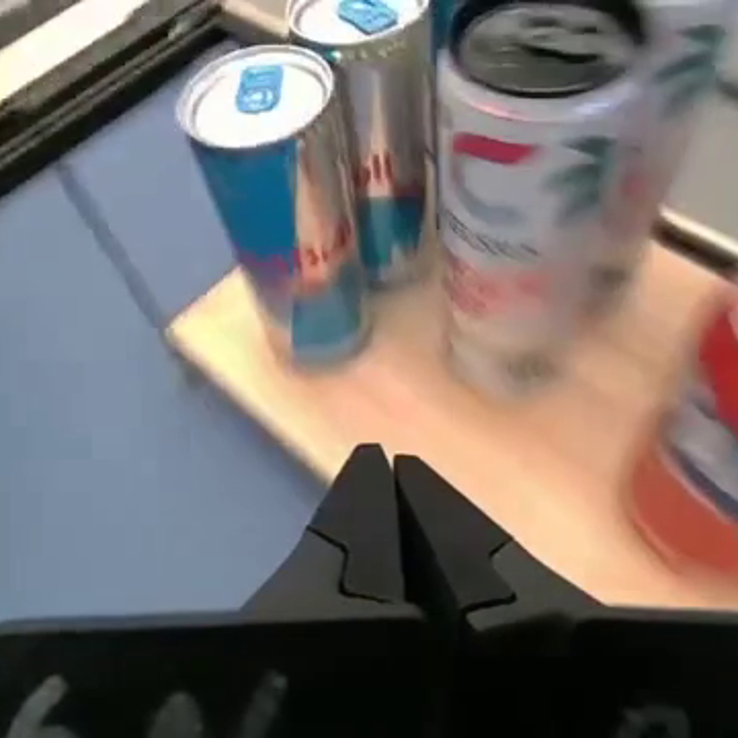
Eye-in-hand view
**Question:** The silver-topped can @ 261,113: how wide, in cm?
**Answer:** 4.8 centimetres

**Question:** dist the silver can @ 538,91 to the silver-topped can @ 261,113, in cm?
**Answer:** 8.9 centimetres

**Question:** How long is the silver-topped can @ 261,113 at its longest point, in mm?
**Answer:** 137 millimetres

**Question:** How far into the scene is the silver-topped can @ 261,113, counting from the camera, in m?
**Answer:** 0.214 metres

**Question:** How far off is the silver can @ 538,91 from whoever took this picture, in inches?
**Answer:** 6.6 inches

